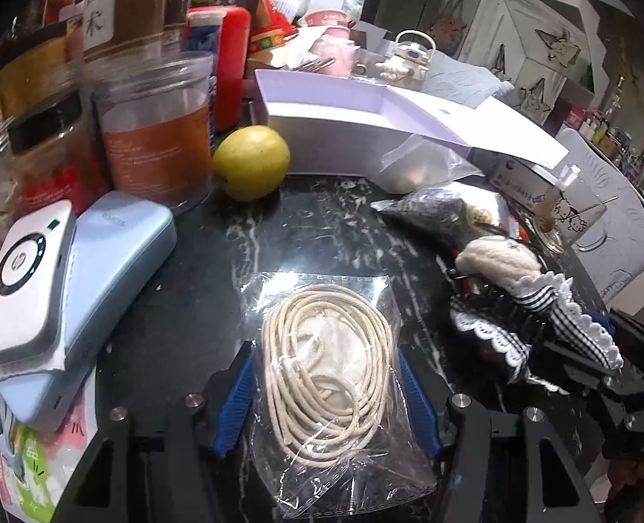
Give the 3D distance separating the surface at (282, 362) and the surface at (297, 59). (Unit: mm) About 464mm.
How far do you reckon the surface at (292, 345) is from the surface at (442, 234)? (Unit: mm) About 146mm.
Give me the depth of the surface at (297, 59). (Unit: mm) About 360mm.
